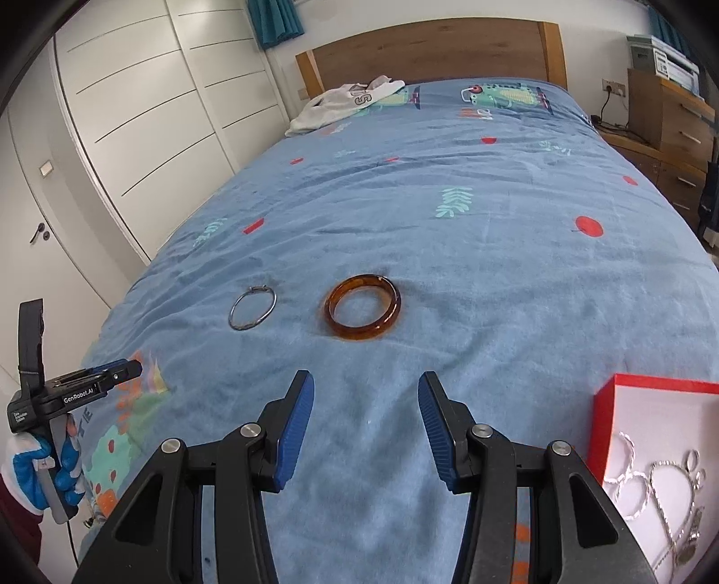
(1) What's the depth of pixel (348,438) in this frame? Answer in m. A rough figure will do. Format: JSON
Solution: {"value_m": 0.19}
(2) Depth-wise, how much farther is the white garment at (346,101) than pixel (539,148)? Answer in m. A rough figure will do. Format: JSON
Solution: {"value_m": 0.57}
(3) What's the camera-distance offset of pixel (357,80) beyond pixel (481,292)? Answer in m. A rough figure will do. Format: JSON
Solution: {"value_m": 1.00}
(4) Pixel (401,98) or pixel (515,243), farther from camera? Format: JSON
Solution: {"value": "pixel (401,98)"}
